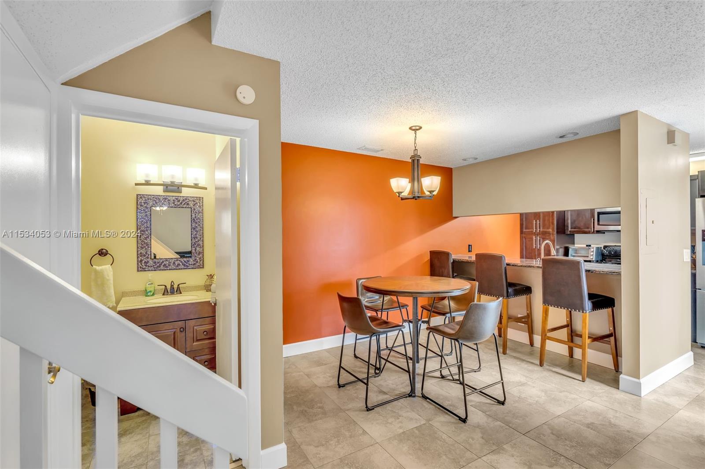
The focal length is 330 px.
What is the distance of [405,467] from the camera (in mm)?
1940

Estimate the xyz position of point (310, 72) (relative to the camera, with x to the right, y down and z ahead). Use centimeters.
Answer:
(-27, -105, 217)

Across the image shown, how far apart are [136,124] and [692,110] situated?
4870 millimetres

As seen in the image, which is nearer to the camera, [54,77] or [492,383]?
[54,77]

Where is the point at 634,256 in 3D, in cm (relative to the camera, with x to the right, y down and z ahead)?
(233, 18, 277)

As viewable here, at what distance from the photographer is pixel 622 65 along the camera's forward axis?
206 cm

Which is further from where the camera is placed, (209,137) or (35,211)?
(209,137)

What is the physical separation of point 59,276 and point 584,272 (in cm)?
374

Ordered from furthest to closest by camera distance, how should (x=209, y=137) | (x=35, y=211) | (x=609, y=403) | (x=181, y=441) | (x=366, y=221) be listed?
(x=366, y=221), (x=209, y=137), (x=609, y=403), (x=181, y=441), (x=35, y=211)

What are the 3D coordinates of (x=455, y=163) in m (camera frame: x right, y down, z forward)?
(1.47, -1.02, 4.77)

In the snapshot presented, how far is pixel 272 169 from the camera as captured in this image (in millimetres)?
1946

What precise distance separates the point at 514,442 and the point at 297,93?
282 centimetres

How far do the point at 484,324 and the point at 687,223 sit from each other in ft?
9.03

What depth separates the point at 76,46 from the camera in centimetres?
132

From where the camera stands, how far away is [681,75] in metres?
2.19

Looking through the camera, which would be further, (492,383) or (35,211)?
(492,383)

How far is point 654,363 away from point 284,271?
358 centimetres

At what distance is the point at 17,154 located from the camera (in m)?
1.11

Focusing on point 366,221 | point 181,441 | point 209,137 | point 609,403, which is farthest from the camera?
point 366,221

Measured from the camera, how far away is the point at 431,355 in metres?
3.68

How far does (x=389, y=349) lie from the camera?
11.2ft

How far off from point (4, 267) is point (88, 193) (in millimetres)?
2980

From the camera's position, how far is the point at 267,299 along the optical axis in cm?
194
